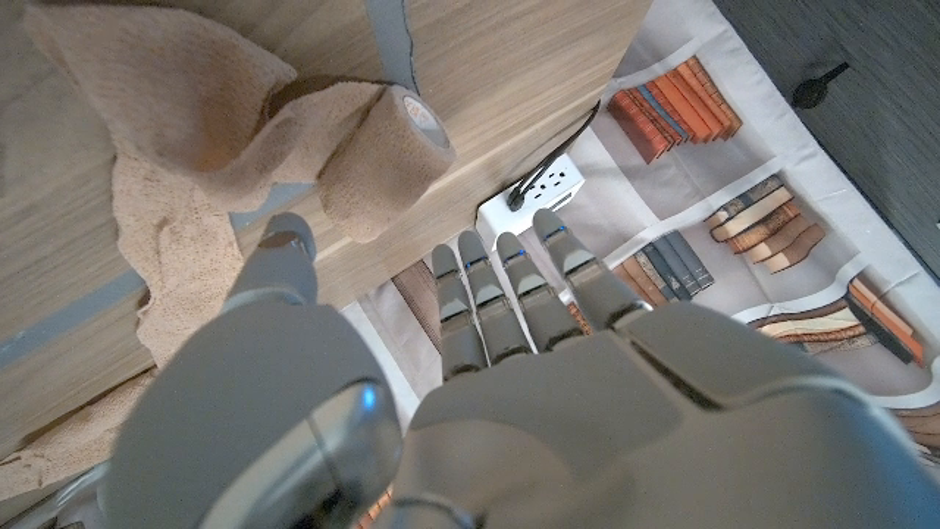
- How long is it, the roll seen at (397, 155)?
- approx. 0.080 metres
